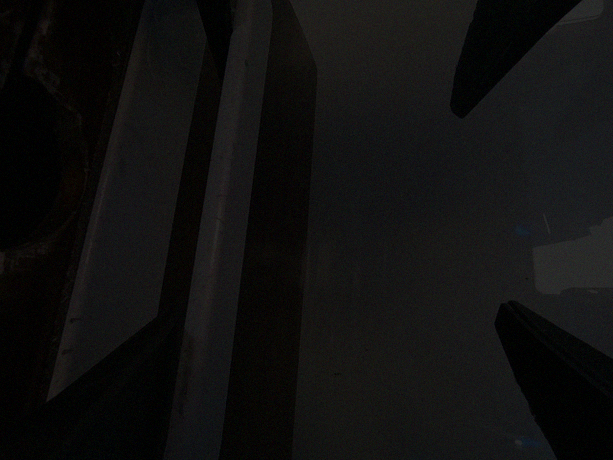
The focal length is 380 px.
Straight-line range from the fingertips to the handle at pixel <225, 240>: 4 centimeters.
